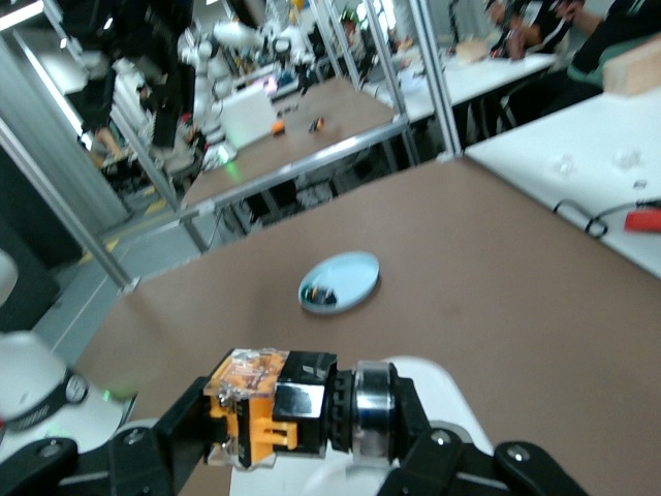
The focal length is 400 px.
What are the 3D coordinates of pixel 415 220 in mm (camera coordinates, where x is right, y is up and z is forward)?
(208, 73, 1007)

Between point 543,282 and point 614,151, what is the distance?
19.79 inches

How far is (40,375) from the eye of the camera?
25.07 inches

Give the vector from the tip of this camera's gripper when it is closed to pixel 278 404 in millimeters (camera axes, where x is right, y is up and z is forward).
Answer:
(-7, 10, -35)

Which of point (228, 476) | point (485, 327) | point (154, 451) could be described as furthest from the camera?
point (485, 327)

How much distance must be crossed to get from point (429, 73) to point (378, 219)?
46.8 cm

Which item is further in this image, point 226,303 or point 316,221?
point 316,221

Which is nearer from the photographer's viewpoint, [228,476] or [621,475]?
[621,475]

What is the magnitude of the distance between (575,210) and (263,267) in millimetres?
753

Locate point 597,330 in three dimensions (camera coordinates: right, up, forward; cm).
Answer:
(37.1, -11.3, 55.6)

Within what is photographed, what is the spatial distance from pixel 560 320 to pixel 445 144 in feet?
2.620

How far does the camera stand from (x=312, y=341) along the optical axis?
763 mm

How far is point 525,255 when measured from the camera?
0.742m

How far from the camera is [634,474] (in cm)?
40.2

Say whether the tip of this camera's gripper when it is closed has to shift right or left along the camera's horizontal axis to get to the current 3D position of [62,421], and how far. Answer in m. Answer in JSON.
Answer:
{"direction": "left", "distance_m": 0.440}

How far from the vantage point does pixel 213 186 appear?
6.904ft

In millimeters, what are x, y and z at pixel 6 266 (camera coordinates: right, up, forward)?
(-529, -27, 642)

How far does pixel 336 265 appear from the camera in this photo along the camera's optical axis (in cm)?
93.7

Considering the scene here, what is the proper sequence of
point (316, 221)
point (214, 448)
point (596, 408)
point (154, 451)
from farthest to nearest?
point (316, 221) > point (596, 408) > point (214, 448) > point (154, 451)

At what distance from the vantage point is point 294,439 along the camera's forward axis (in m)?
0.129

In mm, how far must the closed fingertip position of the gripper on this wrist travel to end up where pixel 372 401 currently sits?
43

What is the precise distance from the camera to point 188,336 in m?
0.942

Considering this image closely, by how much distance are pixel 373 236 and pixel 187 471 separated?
910mm

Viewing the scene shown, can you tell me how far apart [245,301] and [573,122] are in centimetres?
106.0

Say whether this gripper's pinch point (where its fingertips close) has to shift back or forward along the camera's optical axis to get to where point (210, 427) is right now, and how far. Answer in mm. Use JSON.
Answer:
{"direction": "back", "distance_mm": 25}

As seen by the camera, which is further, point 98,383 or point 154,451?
point 98,383

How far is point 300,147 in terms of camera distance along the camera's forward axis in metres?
2.149
